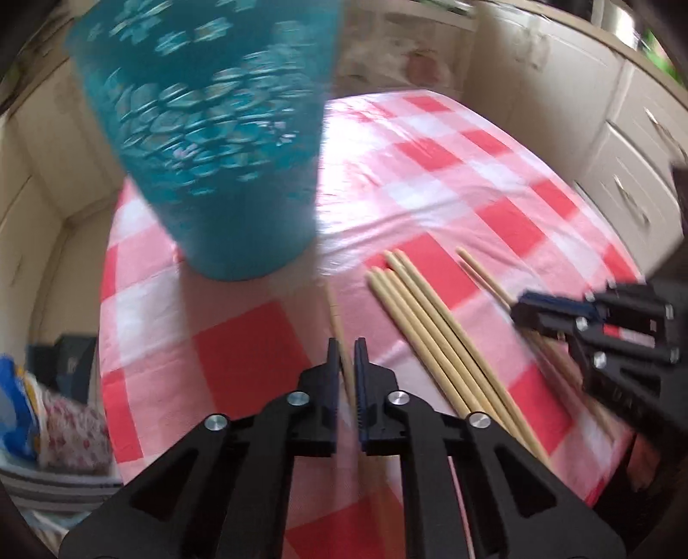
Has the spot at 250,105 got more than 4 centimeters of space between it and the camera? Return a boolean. True
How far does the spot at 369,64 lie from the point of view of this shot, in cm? 54.9 centimeters.
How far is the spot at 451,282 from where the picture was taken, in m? 0.157 meters.
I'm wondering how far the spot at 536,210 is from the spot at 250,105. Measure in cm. 26.0 centimeters.
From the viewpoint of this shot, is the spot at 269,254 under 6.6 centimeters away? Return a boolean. False
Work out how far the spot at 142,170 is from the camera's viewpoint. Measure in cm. 7.6 centimeters.
